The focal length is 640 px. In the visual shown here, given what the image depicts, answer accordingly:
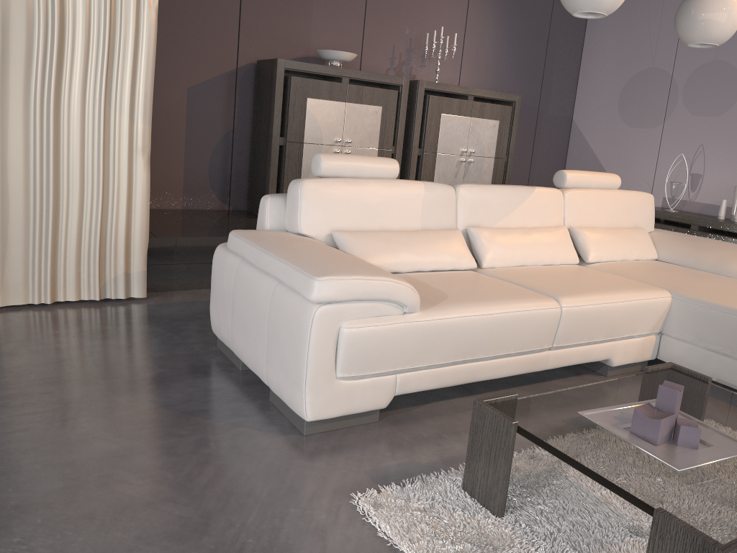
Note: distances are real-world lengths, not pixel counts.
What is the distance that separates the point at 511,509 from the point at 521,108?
189 inches

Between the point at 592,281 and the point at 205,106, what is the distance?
9.42 ft

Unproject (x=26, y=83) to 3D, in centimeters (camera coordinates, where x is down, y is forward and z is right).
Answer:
(-71, 282, -152)

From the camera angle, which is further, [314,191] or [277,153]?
[277,153]

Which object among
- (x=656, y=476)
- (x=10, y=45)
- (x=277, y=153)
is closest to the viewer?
(x=656, y=476)

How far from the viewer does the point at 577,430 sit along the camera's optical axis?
1.63 m

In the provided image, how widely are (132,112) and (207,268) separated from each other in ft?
3.14

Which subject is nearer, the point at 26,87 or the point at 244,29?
the point at 26,87

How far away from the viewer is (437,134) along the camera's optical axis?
4.99 m

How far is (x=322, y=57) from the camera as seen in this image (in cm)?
457

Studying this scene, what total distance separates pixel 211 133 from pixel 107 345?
2188 millimetres

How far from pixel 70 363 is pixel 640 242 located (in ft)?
9.50

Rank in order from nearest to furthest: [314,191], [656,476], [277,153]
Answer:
1. [656,476]
2. [314,191]
3. [277,153]

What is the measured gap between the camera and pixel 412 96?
4.90 meters

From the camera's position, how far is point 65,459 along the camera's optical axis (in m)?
1.76

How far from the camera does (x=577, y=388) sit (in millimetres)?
1915

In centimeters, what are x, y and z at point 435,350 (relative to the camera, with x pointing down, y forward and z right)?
(36, 218, 23)

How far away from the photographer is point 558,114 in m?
6.22

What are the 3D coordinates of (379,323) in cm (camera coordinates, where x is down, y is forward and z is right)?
(25, 203, 4)

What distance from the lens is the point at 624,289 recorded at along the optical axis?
275 centimetres

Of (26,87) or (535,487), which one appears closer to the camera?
(535,487)

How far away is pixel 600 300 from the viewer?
2.60 meters

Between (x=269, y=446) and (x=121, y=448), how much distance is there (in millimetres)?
425
